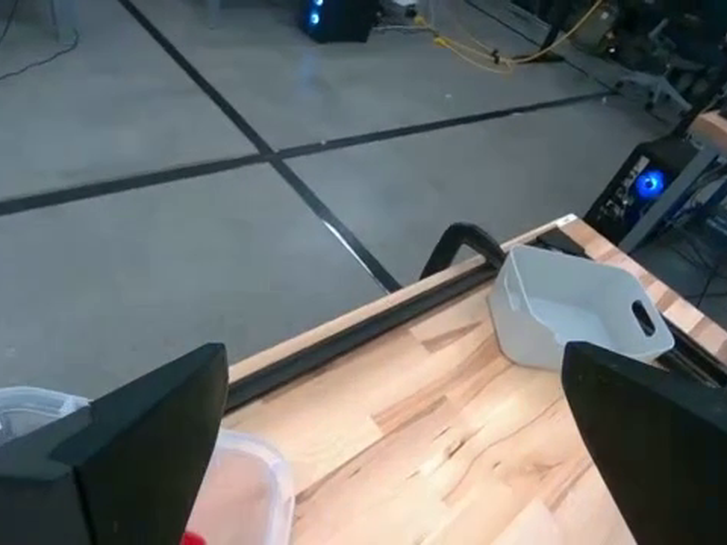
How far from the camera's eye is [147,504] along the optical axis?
72 millimetres

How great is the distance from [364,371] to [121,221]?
61.70 inches

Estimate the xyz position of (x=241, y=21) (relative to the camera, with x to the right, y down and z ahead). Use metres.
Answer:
(-0.843, -1.734, 3.382)

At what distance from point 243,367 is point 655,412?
1.448ft

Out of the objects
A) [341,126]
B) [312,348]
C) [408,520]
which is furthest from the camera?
[341,126]

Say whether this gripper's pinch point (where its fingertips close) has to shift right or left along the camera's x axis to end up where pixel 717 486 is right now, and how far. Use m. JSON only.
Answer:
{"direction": "right", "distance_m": 0.041}

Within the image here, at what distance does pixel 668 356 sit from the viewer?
67.6 cm

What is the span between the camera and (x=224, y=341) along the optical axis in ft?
5.026

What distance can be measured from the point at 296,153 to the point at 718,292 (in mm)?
2071

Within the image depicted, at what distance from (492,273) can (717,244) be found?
2.369 metres

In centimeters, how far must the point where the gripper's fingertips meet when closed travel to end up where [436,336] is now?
49.9

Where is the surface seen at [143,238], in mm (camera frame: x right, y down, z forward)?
(-796, -123, 1759)

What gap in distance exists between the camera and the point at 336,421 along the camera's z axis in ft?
1.578

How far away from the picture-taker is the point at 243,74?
112.13 inches

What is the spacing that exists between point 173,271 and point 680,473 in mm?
1760

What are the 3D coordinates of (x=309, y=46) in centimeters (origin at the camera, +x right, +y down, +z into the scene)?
(-37.2, -156.5, 339.1)

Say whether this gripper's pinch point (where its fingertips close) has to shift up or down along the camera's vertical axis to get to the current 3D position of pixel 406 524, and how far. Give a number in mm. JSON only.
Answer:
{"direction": "down", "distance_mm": 202}

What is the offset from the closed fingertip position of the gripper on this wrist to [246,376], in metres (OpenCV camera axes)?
(-0.122, 0.080, 0.364)

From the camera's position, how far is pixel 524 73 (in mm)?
4139

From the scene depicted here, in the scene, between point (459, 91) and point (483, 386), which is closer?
point (483, 386)

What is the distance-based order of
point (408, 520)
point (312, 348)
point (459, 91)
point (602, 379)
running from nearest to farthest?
point (602, 379)
point (408, 520)
point (312, 348)
point (459, 91)

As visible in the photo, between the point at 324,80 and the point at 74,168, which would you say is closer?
the point at 74,168

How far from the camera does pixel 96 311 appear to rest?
4.899 ft

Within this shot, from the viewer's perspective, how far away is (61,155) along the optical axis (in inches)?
77.53

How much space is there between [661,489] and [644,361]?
0.592m

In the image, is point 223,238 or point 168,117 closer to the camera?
point 223,238

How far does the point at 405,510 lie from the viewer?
0.436m
